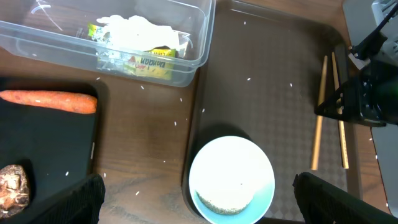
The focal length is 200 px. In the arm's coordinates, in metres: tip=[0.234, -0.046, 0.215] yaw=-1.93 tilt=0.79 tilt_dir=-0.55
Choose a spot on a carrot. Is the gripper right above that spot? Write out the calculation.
Carrot: pixel (48, 101)
Where the gripper would land: (171, 179)
Gap right in the picture: about -0.180 m
Gap up in the picture: about 0.103 m
Picture right, in the arm's axes = (cos(yaw), sin(yaw)) = (cos(-1.93), sin(-1.93)) = (-0.352, -0.936)
Picture up, in the arm's axes = (-sin(yaw), cos(yaw)) = (0.936, -0.352)
Move = gap right * picture right + gap up * picture up = -0.180 * (-0.352, -0.936) + 0.103 * (0.936, -0.352) = (0.160, 0.132) m
New position = tip + move = (0.234, -0.046) + (0.160, 0.132) = (0.394, 0.086) m
Length of the move = sqrt(0.160^2 + 0.132^2) = 0.207 m
Lined up (within 0.02 m)? 0.207 >= 0.02, so no
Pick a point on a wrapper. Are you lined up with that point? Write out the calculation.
Wrapper: pixel (148, 62)
Where the gripper would land: (171, 179)
Gap right in the picture: about -0.042 m
Gap up in the picture: about 0.152 m
Picture right, in the arm's axes = (cos(yaw), sin(yaw)) = (cos(-1.93), sin(-1.93)) = (-0.352, -0.936)
Picture up, in the arm's axes = (-sin(yaw), cos(yaw)) = (0.936, -0.352)
Move = gap right * picture right + gap up * picture up = -0.042 * (-0.352, -0.936) + 0.152 * (0.936, -0.352) = (0.157, -0.014) m
New position = tip + move = (0.234, -0.046) + (0.157, -0.014) = (0.391, -0.060) m
Length of the move = sqrt(0.157^2 + (-0.014)^2) = 0.158 m
Lined up (within 0.02 m)? 0.158 >= 0.02, so no
